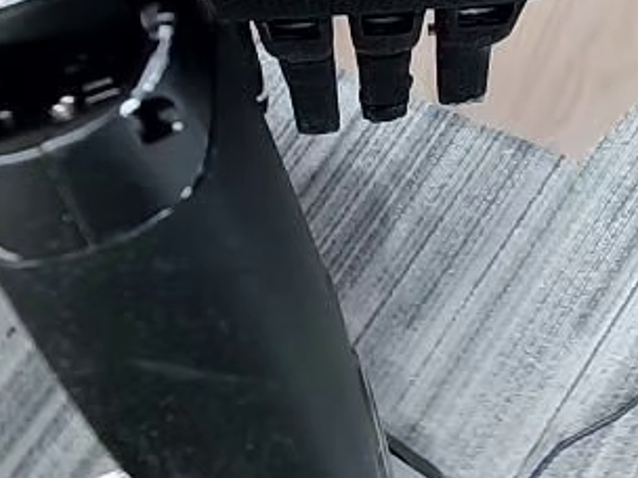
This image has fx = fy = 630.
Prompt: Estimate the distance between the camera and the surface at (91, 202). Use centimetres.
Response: 6.6 cm

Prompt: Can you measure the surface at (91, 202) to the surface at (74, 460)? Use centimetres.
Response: 60.7 cm

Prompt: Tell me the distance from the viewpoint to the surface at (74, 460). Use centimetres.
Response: 60.3 cm

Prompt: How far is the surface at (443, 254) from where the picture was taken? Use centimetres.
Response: 58.1 cm

